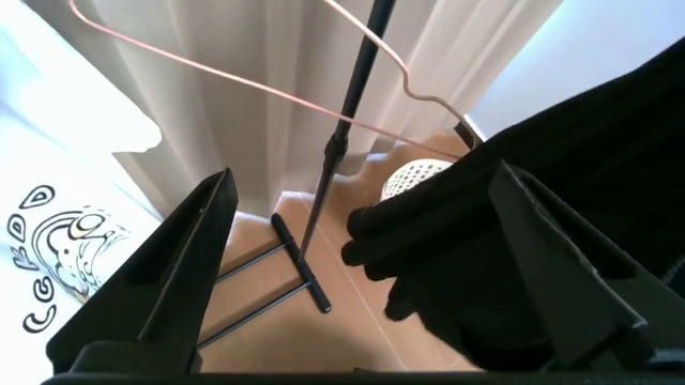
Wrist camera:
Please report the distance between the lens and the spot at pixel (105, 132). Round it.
Approximately 0.47 m.
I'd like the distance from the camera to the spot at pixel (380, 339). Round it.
Approximately 1.20 m.
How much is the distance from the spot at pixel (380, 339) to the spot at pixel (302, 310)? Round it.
Approximately 0.29 m.
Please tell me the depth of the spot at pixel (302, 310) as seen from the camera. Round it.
Approximately 1.19 m.
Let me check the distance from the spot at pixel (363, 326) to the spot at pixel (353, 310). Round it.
Approximately 0.06 m.
